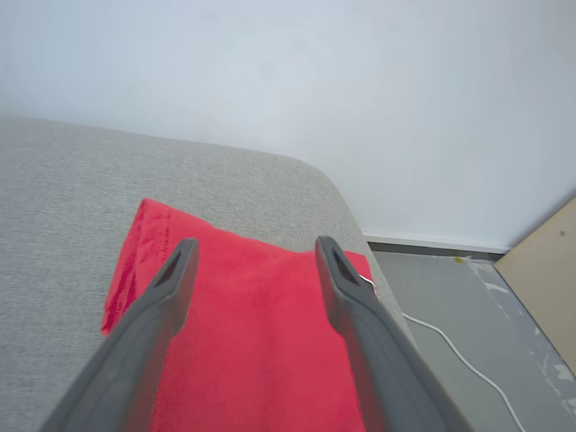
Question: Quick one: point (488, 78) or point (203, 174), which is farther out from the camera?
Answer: point (488, 78)

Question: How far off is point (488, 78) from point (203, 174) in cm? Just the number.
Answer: 52.4

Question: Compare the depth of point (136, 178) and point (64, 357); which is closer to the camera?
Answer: point (64, 357)

